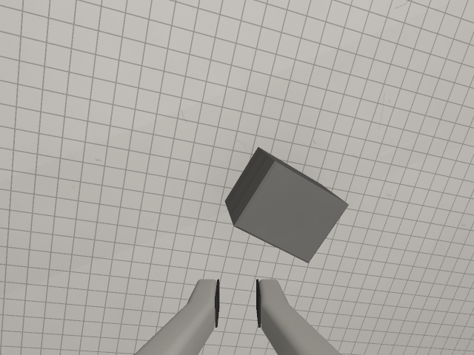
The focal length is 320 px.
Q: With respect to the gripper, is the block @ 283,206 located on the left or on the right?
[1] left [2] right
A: 2
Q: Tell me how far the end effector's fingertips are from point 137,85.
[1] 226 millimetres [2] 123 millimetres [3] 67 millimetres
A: 2
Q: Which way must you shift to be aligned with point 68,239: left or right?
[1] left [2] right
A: 1
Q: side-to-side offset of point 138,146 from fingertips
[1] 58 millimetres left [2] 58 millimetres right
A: 1
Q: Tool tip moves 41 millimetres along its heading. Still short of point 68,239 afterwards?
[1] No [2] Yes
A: 2
